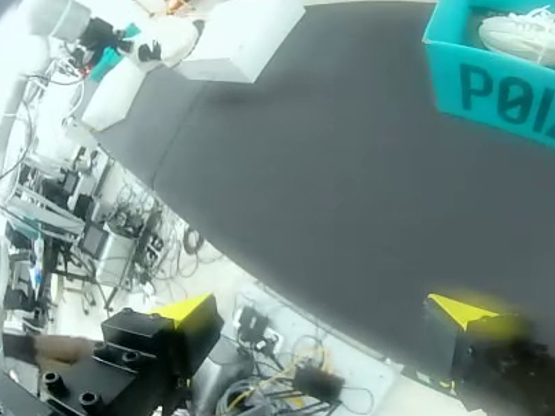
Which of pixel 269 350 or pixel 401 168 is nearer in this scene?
pixel 401 168

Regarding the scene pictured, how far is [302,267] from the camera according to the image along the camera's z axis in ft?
1.54

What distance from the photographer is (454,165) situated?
37.5cm

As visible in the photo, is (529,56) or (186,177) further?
(186,177)

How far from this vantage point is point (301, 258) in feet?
1.56

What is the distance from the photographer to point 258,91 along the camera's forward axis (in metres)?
0.68

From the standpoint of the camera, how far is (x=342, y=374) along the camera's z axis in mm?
968

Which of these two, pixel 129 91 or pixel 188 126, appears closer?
pixel 188 126

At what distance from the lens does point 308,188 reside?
0.51 meters

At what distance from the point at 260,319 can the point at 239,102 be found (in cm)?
89.8

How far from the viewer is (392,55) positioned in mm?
495

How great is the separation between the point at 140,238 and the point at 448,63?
2.21m

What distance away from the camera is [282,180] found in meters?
0.55

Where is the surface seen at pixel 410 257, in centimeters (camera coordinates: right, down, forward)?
(18.6, 7.3, 37.7)

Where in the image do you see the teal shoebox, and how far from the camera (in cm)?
(554, 124), 24.3 cm

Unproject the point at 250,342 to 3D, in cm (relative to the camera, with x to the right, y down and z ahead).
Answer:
(-13.5, 59.0, 118.1)

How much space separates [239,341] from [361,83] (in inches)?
44.97

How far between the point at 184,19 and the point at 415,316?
2.402 ft
